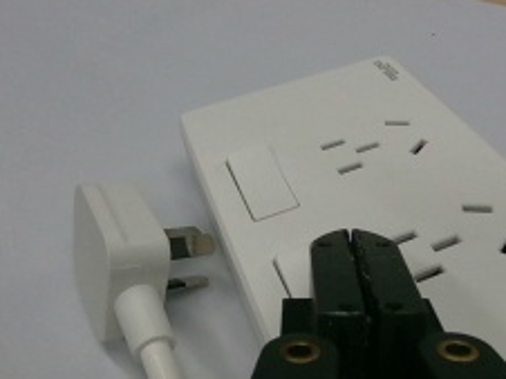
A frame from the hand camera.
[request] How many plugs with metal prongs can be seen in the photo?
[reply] There is one plug with metal prongs.
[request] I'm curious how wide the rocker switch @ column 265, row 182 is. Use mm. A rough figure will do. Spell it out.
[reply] thirteen millimetres
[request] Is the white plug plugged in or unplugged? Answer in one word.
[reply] Unplugged
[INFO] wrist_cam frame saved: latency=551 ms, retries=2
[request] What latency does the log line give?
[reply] 551 ms
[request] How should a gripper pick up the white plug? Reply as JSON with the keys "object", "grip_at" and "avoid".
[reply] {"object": "white plug", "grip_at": "the sides of the plastic body", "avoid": "touching the metal prongs or pulling on the cable"}
